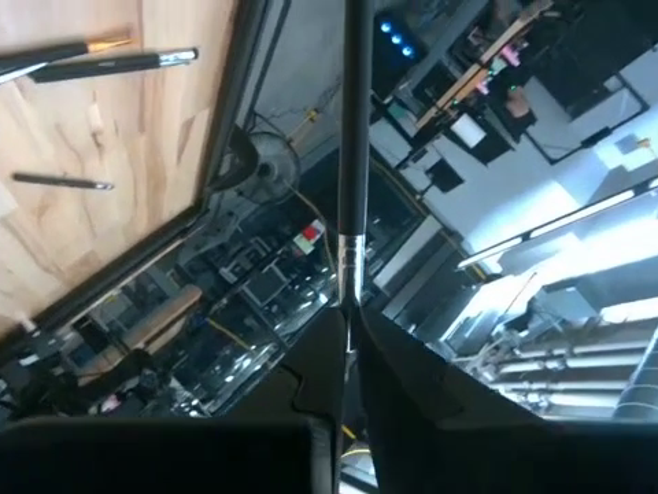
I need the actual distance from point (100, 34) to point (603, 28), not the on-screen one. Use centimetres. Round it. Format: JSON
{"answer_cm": 371}
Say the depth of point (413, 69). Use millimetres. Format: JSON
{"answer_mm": 3390}
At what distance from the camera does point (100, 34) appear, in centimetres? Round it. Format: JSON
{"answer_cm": 29}
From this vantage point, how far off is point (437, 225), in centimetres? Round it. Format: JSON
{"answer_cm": 466}
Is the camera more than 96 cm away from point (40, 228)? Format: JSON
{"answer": false}
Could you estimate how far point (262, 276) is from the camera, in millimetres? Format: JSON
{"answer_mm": 4391}
